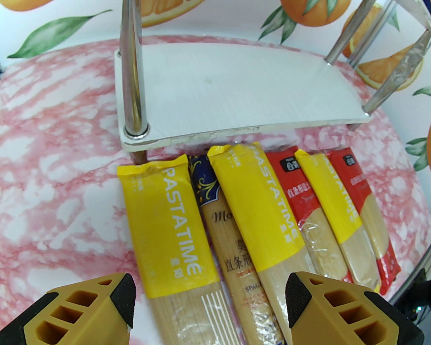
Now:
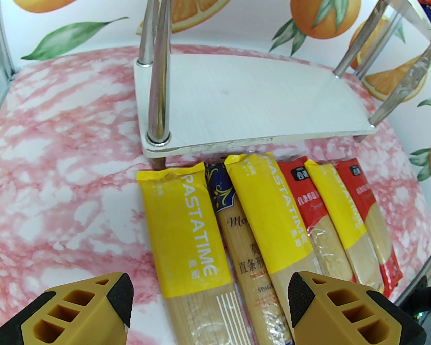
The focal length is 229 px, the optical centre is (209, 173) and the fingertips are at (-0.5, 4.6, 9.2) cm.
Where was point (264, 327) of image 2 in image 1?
[253, 328]
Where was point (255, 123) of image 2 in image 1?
[240, 111]
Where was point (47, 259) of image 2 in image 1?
[32, 259]
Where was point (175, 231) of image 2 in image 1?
[156, 228]
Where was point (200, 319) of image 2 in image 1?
[185, 320]
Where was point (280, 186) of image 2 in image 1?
[267, 178]
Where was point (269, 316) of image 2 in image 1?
[258, 316]
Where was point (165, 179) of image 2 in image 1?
[146, 174]
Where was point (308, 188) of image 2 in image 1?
[298, 179]
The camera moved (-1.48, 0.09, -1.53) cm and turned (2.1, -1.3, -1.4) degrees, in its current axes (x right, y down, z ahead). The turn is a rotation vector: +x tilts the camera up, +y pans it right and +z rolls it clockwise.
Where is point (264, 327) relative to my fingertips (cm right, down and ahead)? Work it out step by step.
In image 1: (253, 328)
Lens distortion: too large to triangulate
Estimated depth ≈ 21.3 cm
Right of the camera ≈ 6.4 cm
Down from the camera ≈ 18.0 cm
From the fingertips = (right, down, depth) − fingertips = (6.4, 18.0, 21.3) − (-0.5, 4.6, 9.2) = (6.9, 13.4, 12.1) cm
If I closed now, would that point be between the fingertips? no
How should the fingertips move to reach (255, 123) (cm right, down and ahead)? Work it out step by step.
In image 1: (240, 111)
Lens distortion: small
Corrected for the turn = (240, 111) rotated by (-2.1, 1.3, 1.4) degrees = (246, 121)
Disparity in x = 246 − 255 = -9 px, too small to triangulate
Estimated depth ≈ 30.5 cm
Right of the camera ≈ 6.3 cm
Down from the camera ≈ -7.0 cm
From the fingertips = (right, down, depth) − fingertips = (6.3, -7.0, 30.5) − (-0.5, 4.6, 9.2) = (6.8, -11.6, 21.3) cm
If I closed now, would that point be between the fingertips? no
